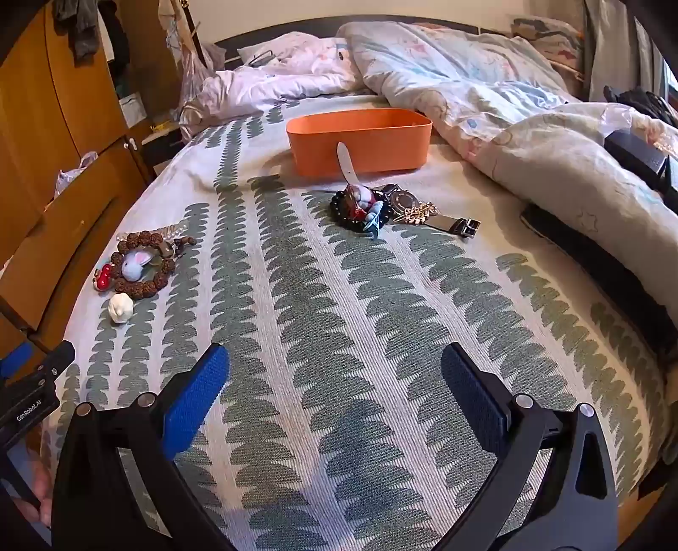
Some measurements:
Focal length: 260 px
In the actual world, the orange bin at (360, 140) is how far from the watch at (403, 199) (centimetres)? 9.2 centimetres
Need depth of the orange bin at (360, 140) from the camera. (Unit: centimetres) 28.4 centimetres
Which is further off, the watch at (403, 199) or the surface at (523, 331)? the watch at (403, 199)
Depth check: which is nearer the camera, the surface at (442, 402) or the surface at (498, 172)? the surface at (442, 402)
Where along the depth axis is the surface at (413, 365), counting from the camera (centimetres)? 15.6 centimetres
The surface at (170, 117) nearer to the lens than the surface at (539, 385)? Return a boolean. false
How far back from the lens is the surface at (204, 275) (centimetres)? 25.5 centimetres
